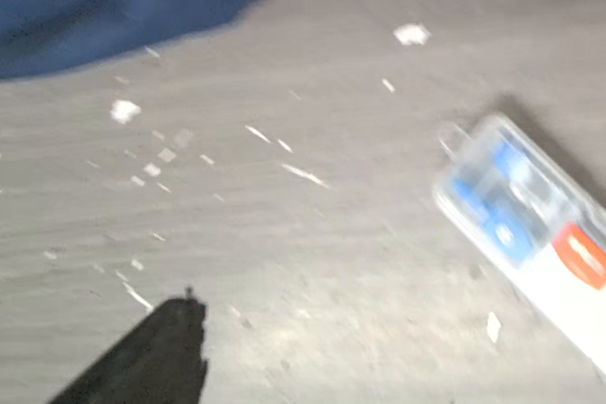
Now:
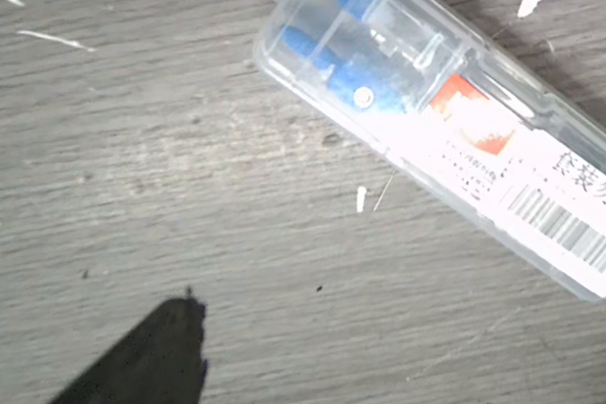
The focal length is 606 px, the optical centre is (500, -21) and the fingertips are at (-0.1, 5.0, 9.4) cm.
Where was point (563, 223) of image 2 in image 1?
out of view
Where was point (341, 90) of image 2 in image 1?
[489, 227]
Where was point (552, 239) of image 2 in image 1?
out of view
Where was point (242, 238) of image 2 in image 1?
[400, 348]
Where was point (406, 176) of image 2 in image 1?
[531, 308]
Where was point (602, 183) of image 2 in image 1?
out of view
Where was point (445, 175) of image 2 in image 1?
[561, 305]
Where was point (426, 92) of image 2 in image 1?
[549, 236]
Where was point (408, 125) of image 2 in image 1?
[536, 259]
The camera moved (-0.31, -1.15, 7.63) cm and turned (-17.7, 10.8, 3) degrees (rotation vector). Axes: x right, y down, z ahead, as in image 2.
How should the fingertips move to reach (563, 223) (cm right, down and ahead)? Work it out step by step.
Same point in image 1: out of view, so can't triangulate
Depth by eye ~ 16.8 cm
Right of the camera ~ 1.7 cm
Down from the camera ~ 6.3 cm
From the fingertips = (right, down, depth) - fingertips = (1.7, 6.3, 16.8) - (-0.1, 5.0, 9.4) = (1.8, 1.3, 7.4) cm
Between the fingers? no
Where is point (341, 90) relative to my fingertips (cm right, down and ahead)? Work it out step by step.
Same point in image 1: (489, 227)
Lens distortion: small, but non-square pixels can throw off triangulation
Depth by eye ~ 15.7 cm
Right of the camera ~ -4.1 cm
Down from the camera ~ 2.7 cm
From the fingertips = (right, down, depth) - fingertips = (-4.1, 2.7, 15.7) - (-0.1, 5.0, 9.4) = (-4.0, -2.3, 6.3) cm
Between the fingers? no
